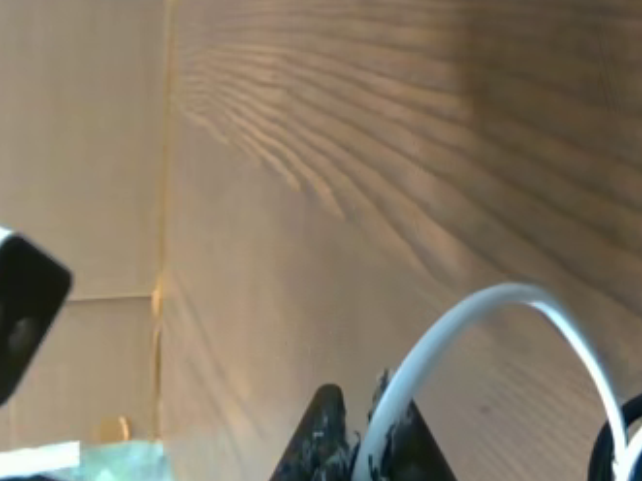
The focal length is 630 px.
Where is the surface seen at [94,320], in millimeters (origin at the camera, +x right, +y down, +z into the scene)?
(-286, 101, 811)

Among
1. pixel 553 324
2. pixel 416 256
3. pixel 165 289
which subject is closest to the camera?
pixel 553 324

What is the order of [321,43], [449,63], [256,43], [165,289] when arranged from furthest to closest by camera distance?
[165,289] > [256,43] > [321,43] > [449,63]

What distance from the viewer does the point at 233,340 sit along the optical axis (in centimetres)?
50.7

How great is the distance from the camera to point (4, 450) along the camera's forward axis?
2.679 feet

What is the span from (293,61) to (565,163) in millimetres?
227

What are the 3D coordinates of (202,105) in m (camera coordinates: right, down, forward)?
(-0.110, -0.127, 0.591)

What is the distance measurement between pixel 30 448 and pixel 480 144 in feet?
2.638

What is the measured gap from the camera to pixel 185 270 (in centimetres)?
68.1

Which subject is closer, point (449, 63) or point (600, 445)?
point (600, 445)

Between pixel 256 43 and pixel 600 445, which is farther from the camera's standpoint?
pixel 256 43

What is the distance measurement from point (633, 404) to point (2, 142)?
2.335 ft

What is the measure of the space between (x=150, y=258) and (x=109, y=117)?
184mm

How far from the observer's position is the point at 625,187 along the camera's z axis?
0.515ft

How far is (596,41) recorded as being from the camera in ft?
0.536

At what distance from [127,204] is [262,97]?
403 millimetres

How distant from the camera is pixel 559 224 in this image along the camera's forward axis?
178 millimetres

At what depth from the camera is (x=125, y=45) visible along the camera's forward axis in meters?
0.717

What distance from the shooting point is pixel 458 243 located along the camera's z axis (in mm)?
224

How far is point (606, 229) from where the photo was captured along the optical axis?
0.536ft

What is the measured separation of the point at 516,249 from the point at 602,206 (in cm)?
3.7

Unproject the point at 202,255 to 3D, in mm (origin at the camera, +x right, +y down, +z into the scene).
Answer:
(-111, 13, 602)
